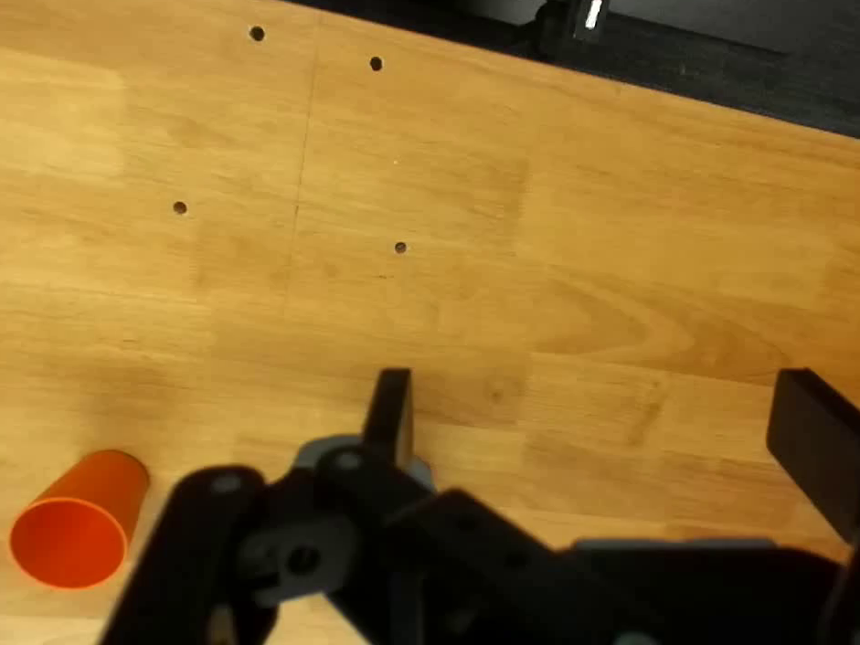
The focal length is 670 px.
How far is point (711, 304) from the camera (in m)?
0.562
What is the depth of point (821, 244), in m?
0.557
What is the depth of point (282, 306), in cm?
51.5
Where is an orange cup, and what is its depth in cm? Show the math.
Location: (74, 527)
Endpoints: (50, 485), (124, 558)
Span in pixels = √((124 − 50)² + (558 − 485)²) = 104 px
Real span ≈ 7.7 cm
Distance from the camera = focal length × real span / span in pixels = 670 × 7.7 / 104 = 49.6 cm
